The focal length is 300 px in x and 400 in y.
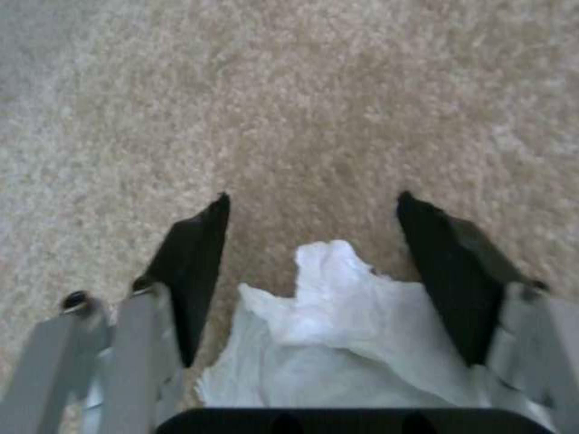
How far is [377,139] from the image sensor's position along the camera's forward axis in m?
0.130

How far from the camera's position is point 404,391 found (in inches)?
4.01

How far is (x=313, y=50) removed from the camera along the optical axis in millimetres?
147

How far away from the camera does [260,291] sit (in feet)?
0.393

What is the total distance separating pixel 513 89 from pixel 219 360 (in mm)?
146

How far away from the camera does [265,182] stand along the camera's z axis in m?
0.137

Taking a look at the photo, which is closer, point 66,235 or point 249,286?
point 249,286

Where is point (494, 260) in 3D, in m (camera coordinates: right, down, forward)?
(0.058, 0.009, 0.082)

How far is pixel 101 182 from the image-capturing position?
161 millimetres

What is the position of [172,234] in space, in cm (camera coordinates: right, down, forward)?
(-3.8, 0.4, 9.6)

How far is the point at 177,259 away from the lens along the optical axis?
0.086 m

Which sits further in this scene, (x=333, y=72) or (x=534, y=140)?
(x=333, y=72)

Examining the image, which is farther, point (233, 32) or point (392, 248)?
point (233, 32)

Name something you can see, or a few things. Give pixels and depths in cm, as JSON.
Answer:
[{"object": "tissue", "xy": [338, 337], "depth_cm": 10.8}]

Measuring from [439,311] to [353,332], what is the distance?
0.030m

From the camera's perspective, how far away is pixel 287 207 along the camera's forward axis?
13.1 centimetres

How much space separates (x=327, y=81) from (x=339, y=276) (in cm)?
7.2

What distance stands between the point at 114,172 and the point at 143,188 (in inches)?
0.86
